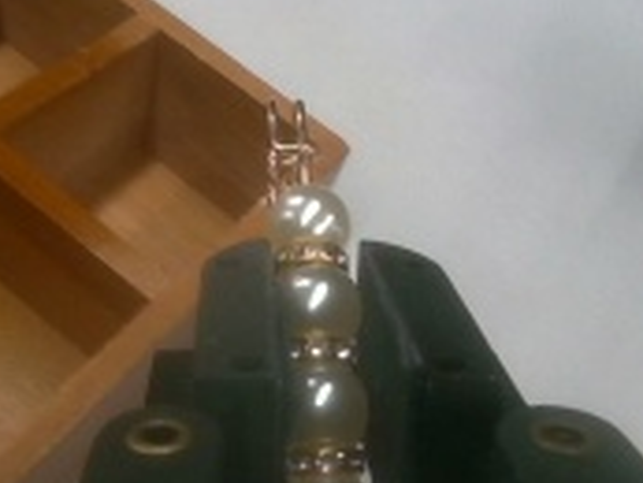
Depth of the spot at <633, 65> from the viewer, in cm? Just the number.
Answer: 35.3
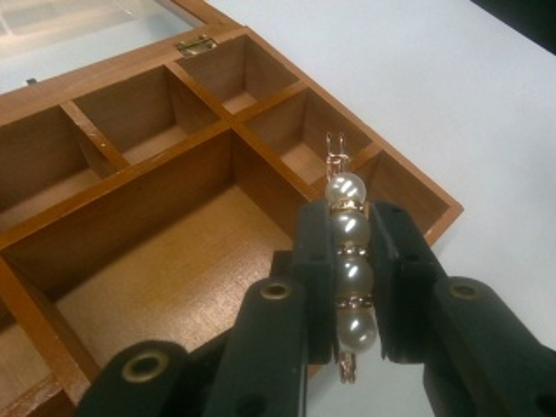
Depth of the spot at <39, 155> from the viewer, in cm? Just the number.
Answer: 22.0
